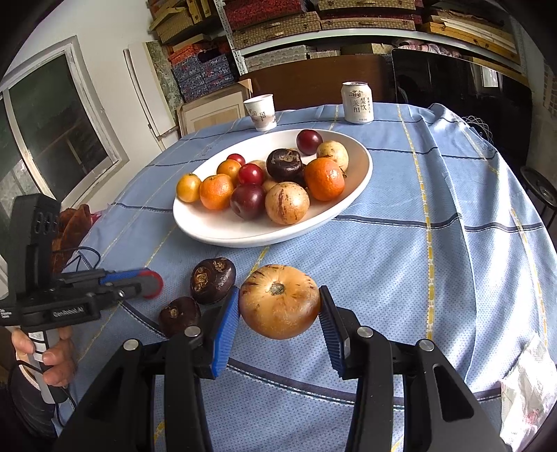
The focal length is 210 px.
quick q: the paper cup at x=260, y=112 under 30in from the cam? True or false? true
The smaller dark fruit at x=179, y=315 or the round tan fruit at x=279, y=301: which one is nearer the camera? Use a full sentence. Out of the smaller dark fruit at x=179, y=315 and the round tan fruit at x=279, y=301, closest to the camera is the round tan fruit.
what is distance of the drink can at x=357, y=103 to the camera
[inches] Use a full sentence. The range from the camera to the drink can at x=357, y=103 is 13.7in.
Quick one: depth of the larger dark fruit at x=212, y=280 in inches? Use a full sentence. The larger dark fruit at x=212, y=280 lies at roughly 6.9in from the camera.
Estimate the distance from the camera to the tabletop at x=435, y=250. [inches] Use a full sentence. Relative to the camera, the tabletop at x=435, y=250 sits at a depth of 6.2in.
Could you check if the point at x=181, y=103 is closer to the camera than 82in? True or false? true
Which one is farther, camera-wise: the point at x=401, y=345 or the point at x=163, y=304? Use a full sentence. Out of the point at x=401, y=345 and the point at x=163, y=304, the one further from the camera is the point at x=163, y=304.
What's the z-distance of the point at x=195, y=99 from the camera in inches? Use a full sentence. The point at x=195, y=99 appears at a camera distance of 51.1in.
